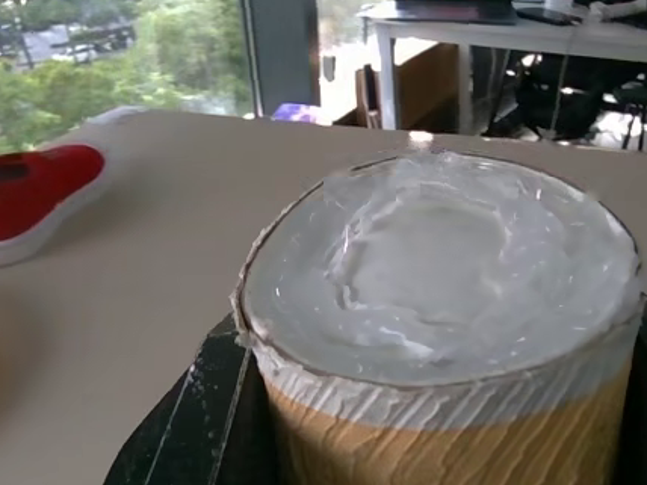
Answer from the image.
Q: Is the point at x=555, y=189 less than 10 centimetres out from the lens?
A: yes
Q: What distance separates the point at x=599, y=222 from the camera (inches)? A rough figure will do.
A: It's about 3 inches away.
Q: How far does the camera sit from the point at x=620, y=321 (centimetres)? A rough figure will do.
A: It's about 6 centimetres away.
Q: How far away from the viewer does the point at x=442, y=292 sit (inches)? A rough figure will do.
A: It's 3 inches away.
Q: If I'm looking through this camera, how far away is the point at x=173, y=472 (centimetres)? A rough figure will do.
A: The camera is 6 centimetres from the point at x=173, y=472.
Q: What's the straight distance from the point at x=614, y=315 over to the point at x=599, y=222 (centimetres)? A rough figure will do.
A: Straight line: 2 centimetres.
